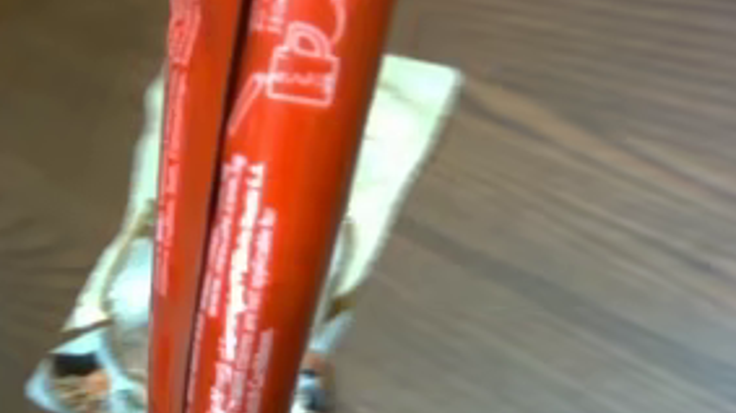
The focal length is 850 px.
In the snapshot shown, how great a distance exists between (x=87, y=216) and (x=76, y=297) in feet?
0.152

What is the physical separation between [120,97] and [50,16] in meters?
0.084

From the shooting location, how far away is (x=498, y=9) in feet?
1.404

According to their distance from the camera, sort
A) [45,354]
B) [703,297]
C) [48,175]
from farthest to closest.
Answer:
[48,175] → [45,354] → [703,297]

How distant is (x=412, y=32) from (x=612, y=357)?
181mm

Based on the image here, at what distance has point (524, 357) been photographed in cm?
37.8

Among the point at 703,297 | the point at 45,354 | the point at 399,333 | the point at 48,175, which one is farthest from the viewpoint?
the point at 48,175

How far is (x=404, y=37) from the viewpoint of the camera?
437 mm

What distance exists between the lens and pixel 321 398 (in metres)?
0.390

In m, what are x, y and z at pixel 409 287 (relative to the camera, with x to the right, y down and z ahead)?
(0.018, 0.038, 0.399)

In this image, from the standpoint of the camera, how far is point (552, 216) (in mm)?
392

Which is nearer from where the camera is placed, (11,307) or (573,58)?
(573,58)

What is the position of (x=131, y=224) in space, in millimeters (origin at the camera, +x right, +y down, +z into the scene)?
(-126, 9, 437)

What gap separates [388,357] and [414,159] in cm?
9.2

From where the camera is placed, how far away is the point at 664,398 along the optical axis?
14.18 inches

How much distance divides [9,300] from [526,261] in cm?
28.3

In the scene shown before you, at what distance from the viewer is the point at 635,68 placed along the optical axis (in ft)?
1.319

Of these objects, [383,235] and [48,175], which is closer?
[383,235]

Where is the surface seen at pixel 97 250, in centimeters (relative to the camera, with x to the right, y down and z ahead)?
(-14.9, 2.4, 44.9)

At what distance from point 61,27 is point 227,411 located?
483 mm

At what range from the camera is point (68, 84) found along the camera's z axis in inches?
19.16

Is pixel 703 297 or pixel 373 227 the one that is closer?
pixel 703 297

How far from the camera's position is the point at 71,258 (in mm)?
453
